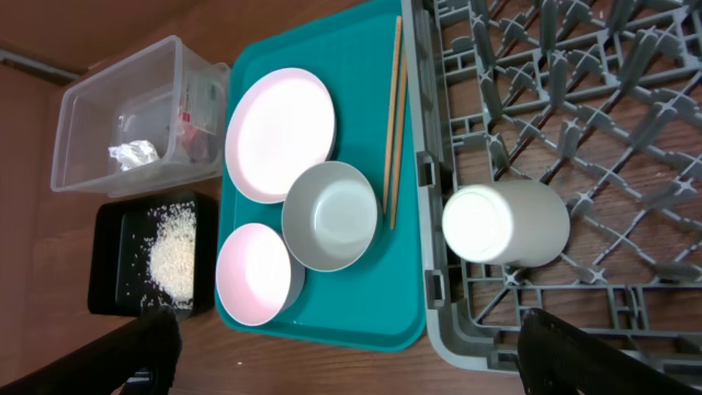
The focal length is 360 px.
### L/R offset to the bowl at (332,218) from the tips?
left: 0.8 inches

### If the gripper were to line up with the chopstick at (388,158), would it shift left or right?
right

### Report the depth value at the bowl at (332,218).
17.0 inches

### how much further does the gripper need to advance to be level with the chopstick at (388,158)
12.4 inches

